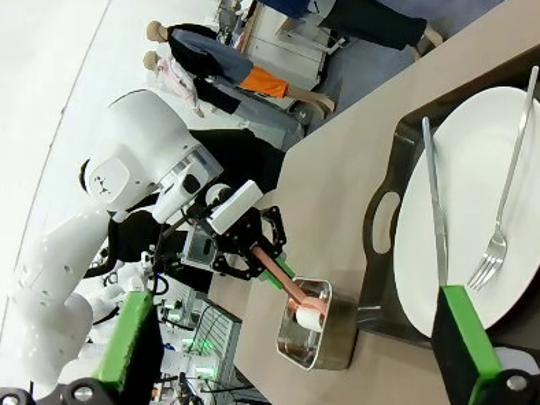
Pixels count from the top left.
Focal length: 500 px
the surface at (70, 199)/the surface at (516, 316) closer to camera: the surface at (516, 316)
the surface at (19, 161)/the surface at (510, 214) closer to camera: the surface at (510, 214)
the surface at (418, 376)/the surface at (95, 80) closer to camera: the surface at (418, 376)
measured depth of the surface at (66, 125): 4.63 m
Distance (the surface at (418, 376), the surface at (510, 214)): 0.20 m
